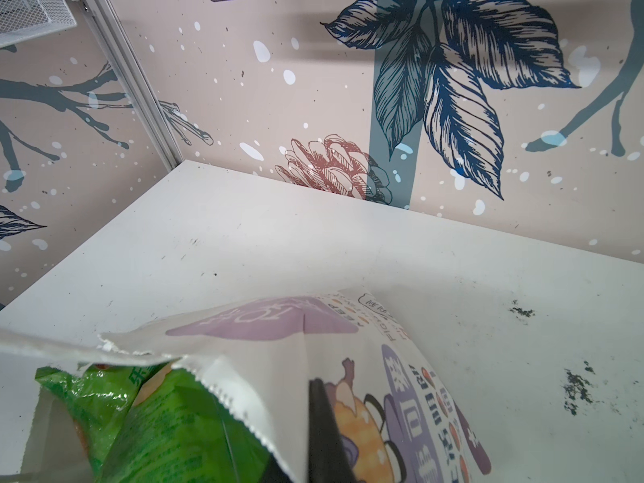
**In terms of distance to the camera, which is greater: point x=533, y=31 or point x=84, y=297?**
point x=84, y=297

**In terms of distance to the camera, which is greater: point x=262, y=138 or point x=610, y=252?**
point x=262, y=138

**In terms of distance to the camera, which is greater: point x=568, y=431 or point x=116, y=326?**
point x=116, y=326

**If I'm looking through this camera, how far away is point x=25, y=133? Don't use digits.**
forty-seven centimetres

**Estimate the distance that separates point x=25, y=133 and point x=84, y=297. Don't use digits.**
thirty-one centimetres

